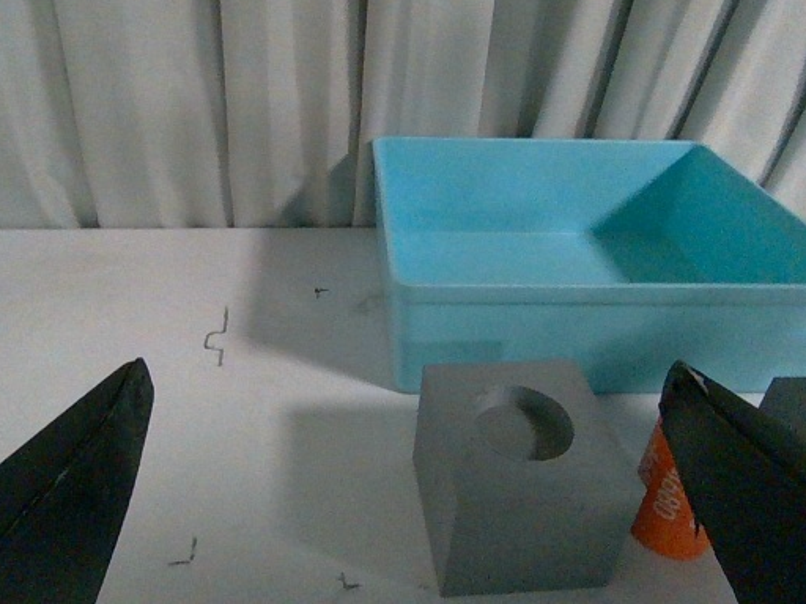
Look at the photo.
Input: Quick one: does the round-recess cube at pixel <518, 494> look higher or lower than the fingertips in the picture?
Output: lower
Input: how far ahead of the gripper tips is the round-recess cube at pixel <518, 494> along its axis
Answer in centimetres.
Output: approx. 10.9 cm
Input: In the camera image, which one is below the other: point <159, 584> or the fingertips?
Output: point <159, 584>
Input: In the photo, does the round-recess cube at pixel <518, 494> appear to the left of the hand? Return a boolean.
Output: false
